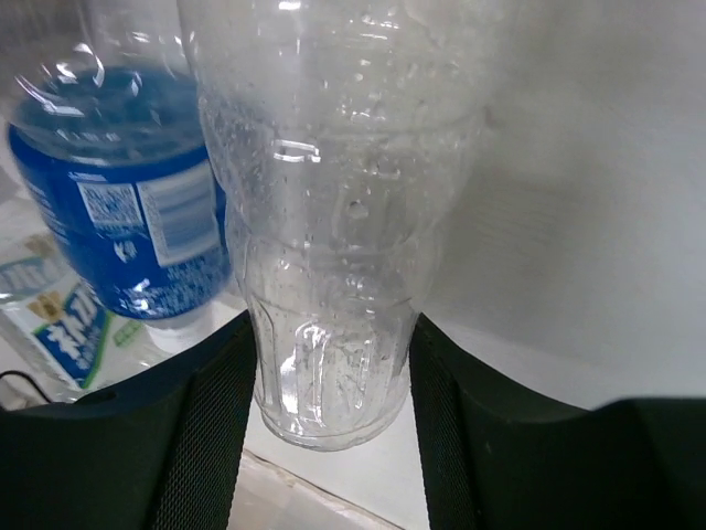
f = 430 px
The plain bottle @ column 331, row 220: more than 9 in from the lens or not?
No.
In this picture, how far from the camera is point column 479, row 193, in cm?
13.4 cm.
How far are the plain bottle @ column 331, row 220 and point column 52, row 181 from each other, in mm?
76 mm.
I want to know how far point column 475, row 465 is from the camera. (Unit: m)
0.066 m.
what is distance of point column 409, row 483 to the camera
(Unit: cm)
29.0 cm.
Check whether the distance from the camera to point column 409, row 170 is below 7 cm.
No.
